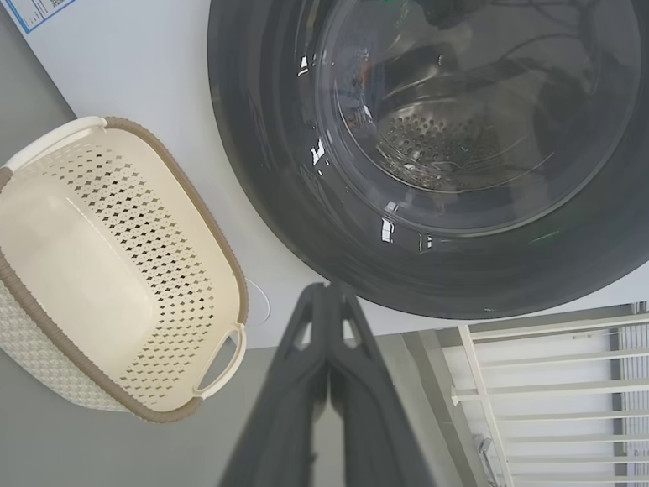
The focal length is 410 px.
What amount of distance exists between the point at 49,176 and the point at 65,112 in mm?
101

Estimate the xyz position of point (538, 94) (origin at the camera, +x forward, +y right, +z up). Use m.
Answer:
(0.357, 0.194, 0.135)

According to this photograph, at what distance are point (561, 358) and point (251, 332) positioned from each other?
1.367 meters

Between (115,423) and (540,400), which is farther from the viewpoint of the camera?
(540,400)

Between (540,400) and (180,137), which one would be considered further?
(540,400)

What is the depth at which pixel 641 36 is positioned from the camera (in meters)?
0.301

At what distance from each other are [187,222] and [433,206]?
0.290m

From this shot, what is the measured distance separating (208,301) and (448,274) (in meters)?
0.302

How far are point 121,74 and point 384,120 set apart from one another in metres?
0.287

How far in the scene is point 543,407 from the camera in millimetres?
1659

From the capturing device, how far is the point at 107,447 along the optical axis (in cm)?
46.6

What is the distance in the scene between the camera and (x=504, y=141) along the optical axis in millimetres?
391

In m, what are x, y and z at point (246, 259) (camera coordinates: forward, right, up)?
(0.549, -0.102, -0.021)

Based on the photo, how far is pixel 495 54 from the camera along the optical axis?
35.3 centimetres

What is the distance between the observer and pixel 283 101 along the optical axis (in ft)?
1.274

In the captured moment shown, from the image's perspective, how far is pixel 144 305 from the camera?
551 millimetres

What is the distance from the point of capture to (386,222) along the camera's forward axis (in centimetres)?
45.3

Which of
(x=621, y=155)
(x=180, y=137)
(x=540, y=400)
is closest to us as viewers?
(x=621, y=155)

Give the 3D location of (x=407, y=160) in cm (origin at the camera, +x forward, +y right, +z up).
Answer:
(43.1, 8.9, 8.8)

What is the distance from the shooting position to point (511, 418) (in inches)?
68.94

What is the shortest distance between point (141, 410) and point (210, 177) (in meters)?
0.253

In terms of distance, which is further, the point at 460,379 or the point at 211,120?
the point at 460,379

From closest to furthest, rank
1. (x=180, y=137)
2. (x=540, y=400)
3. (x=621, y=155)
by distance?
(x=621, y=155) → (x=180, y=137) → (x=540, y=400)
